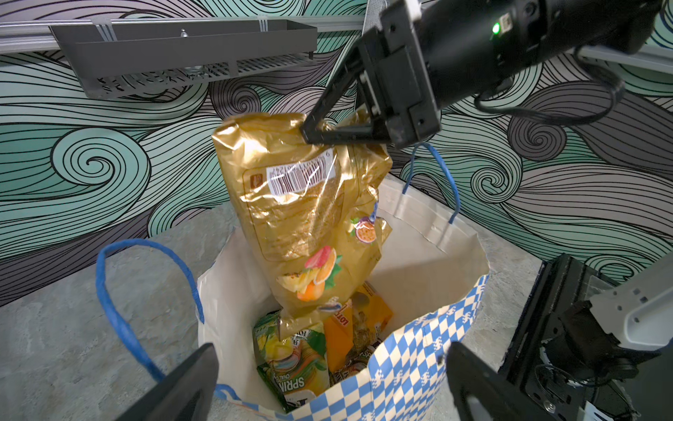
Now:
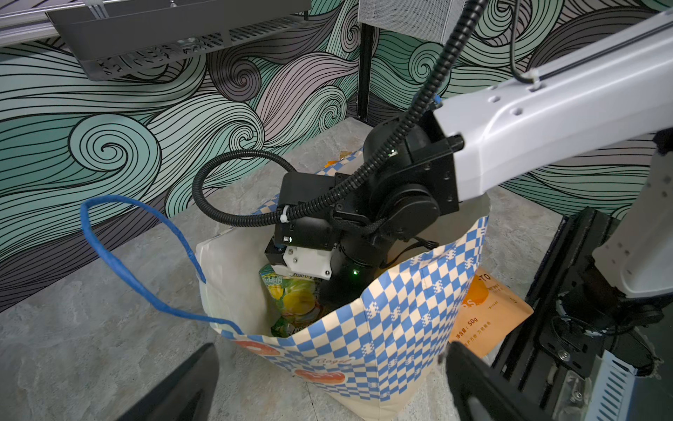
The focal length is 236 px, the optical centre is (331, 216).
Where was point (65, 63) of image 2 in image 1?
[61, 75]
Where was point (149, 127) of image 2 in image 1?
[142, 144]
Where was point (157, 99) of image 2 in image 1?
[153, 117]
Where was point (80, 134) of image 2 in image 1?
[65, 146]
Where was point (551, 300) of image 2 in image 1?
[535, 347]
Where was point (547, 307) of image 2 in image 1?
[532, 354]
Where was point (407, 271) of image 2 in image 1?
[411, 330]
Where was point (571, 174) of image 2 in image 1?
[549, 222]
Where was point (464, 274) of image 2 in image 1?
[461, 328]
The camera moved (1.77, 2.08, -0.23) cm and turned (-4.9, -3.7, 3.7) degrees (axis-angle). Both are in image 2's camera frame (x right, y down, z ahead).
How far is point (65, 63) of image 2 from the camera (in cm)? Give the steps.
In image 1: (61, 75)
Lens distortion: small, but non-square pixels can throw off triangulation
Estimated depth ≈ 39.8 cm
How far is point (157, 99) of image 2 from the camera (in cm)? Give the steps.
In image 1: (153, 117)
Lens distortion: small, but non-square pixels can throw off triangulation
Estimated depth ≈ 50.7 cm
